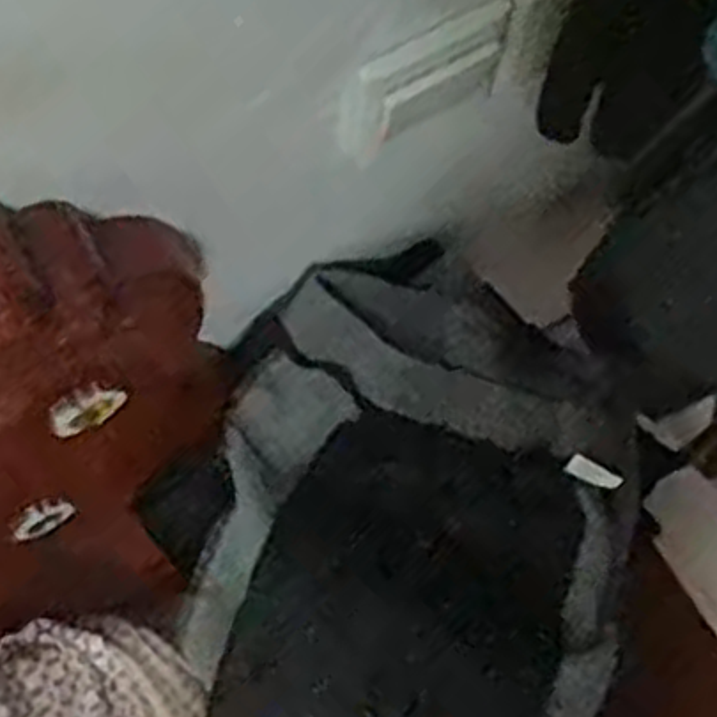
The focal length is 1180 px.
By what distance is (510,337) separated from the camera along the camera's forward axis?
78.7cm

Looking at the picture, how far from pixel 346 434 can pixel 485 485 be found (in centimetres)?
9.2

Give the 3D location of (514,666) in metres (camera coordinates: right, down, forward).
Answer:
(0.093, 0.183, 0.700)

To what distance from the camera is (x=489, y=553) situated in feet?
2.34

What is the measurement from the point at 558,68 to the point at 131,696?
43.4cm

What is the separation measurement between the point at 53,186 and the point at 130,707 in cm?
33.1

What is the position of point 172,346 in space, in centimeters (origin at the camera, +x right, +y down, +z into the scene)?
(-11.3, -0.7, 71.6)

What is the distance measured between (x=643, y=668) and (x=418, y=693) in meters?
0.14

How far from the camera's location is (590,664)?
0.70 metres

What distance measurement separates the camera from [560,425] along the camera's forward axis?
762 mm

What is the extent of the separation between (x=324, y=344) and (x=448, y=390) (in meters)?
0.09

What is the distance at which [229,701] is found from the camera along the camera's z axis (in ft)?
2.32

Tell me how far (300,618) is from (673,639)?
229 mm

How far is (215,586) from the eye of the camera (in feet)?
2.33

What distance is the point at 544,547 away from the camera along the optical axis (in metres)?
0.71

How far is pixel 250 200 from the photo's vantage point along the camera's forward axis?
0.75 metres

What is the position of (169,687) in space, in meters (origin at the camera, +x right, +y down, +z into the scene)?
(-0.113, 0.197, 0.704)

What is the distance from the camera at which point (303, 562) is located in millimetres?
703
